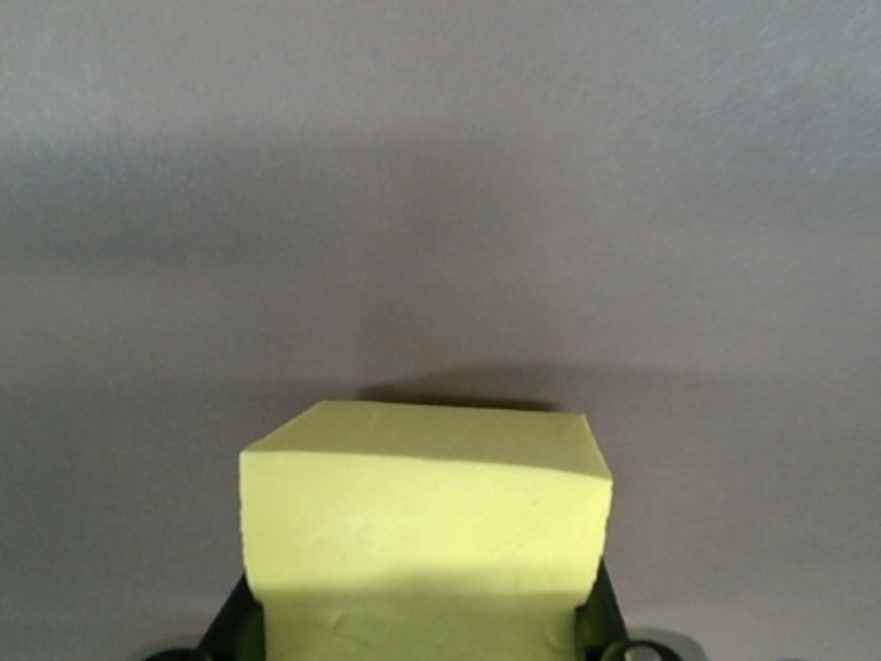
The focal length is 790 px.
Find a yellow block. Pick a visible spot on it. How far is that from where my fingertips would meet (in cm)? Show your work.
Where the fingertips would meet: at (426, 586), depth ~ 16.4 cm
Yellow block: at (422, 541), depth ~ 13.1 cm
Forward = object depth - fingertip depth = 13.1 - 16.4 = -3.3 cm
Right of the fingertips ~ 0.1 cm
Down from the fingertips ~ -2.0 cm
Distance = sqrt(forward**2 + right**2 + down**2) = sqrt((-3.3)**2 + 0.1**2 + (-2.0)**2) = 3.9 cm
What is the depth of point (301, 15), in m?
0.184
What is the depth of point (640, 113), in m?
0.185
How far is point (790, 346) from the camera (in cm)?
19.5
